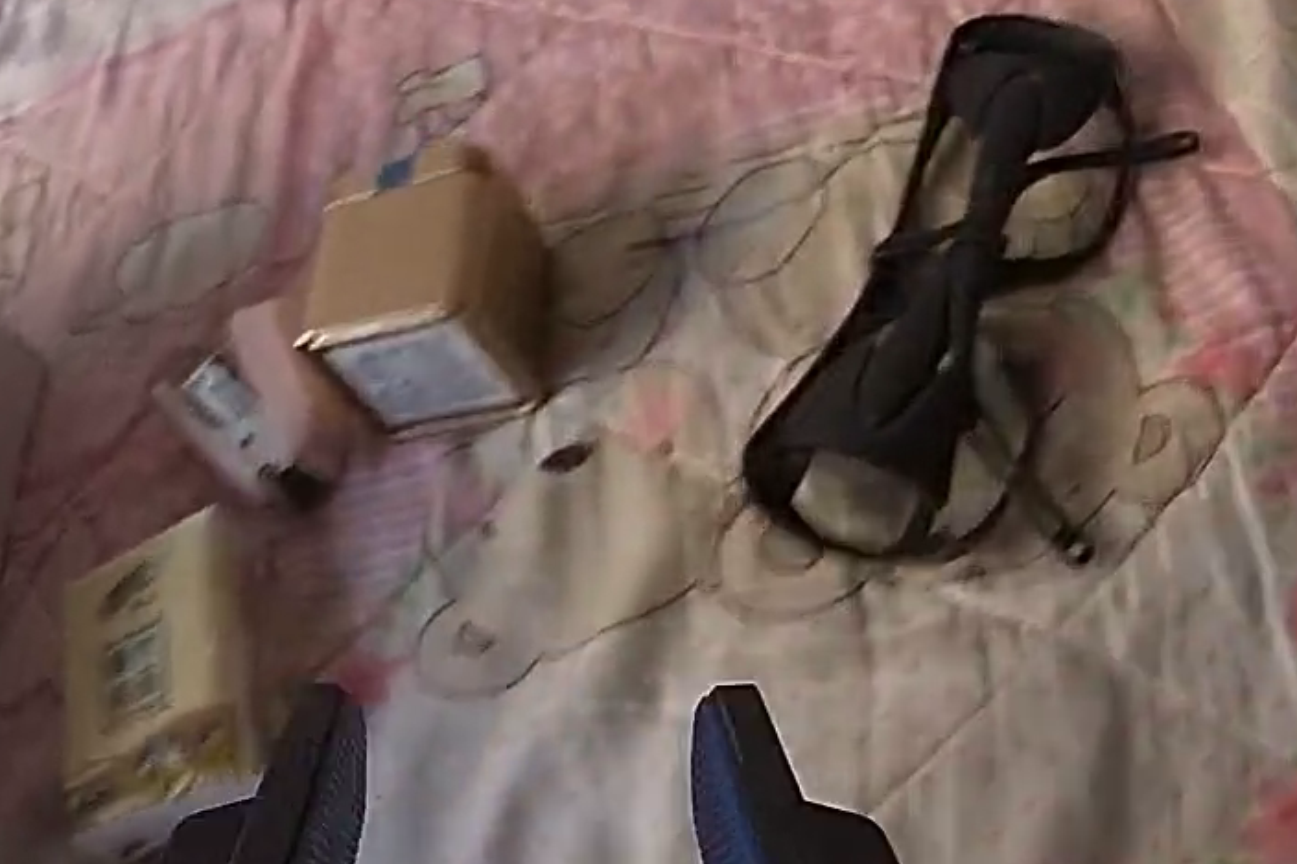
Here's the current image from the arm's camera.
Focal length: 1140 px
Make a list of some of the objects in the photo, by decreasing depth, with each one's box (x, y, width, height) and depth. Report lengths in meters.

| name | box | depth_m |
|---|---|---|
| beige small box | [298, 144, 251, 291] | 0.255 |
| beige small box | [64, 508, 198, 349] | 0.247 |

